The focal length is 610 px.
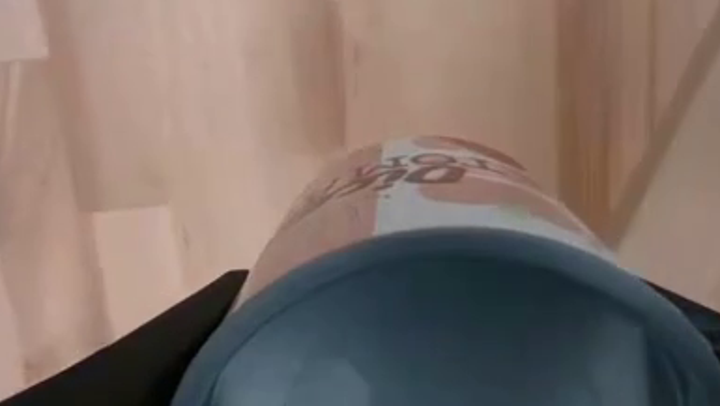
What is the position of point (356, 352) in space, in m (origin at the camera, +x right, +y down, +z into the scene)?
(0.000, 0.017, 0.069)

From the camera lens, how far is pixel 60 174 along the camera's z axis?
12.15 inches

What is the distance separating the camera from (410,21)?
298 millimetres

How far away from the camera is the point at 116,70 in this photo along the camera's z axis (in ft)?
0.979

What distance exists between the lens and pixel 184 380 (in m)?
0.069

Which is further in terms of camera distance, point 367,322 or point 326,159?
point 326,159

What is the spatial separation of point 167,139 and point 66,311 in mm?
108

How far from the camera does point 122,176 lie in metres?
0.310

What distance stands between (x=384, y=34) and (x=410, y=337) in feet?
0.825

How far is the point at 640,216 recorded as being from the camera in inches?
6.71

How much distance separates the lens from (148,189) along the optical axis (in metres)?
0.312

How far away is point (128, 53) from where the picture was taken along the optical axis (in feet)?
0.975

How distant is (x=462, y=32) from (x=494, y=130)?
0.052 metres

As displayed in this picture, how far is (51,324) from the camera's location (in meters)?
0.325

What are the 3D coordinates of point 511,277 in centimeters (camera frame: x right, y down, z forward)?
(1.7, 0.8, 6.6)

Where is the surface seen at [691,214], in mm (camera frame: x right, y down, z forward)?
(95, 3, 170)

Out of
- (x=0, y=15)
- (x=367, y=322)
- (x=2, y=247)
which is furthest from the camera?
(x=2, y=247)

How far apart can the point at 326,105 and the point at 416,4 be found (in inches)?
2.63

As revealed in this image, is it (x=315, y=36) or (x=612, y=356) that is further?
(x=315, y=36)

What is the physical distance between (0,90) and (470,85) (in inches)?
9.14

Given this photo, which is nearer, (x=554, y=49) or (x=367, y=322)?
(x=367, y=322)

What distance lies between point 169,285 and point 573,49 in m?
0.242

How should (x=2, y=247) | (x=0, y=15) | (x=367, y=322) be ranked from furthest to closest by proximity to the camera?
1. (x=2, y=247)
2. (x=0, y=15)
3. (x=367, y=322)
